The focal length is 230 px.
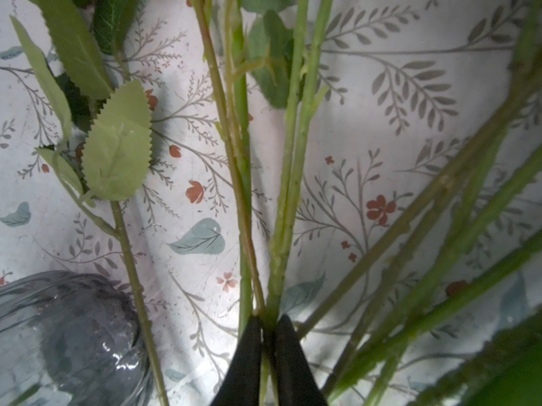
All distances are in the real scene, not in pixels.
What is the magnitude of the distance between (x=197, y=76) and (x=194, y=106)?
0.58 inches

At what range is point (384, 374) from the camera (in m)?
0.114

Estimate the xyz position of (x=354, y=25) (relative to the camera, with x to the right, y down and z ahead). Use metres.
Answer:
(0.040, -0.080, 0.107)

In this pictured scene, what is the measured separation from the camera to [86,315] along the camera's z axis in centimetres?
10.8

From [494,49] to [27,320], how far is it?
0.738 feet

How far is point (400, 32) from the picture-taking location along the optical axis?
104 mm

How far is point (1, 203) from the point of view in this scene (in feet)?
0.501

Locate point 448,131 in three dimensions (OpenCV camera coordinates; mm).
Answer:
(80, -31, 103)

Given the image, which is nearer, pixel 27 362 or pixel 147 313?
pixel 27 362

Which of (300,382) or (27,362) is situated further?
(27,362)

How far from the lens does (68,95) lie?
0.372ft

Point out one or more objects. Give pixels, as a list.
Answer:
- green stem (291,197)

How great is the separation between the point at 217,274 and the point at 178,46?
4.70 inches

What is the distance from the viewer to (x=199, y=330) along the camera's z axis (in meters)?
0.132

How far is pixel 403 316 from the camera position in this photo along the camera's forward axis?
110 millimetres

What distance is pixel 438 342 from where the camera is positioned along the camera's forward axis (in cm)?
10.9

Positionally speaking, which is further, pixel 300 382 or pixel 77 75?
pixel 77 75

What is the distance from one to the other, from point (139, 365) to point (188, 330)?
0.026 m
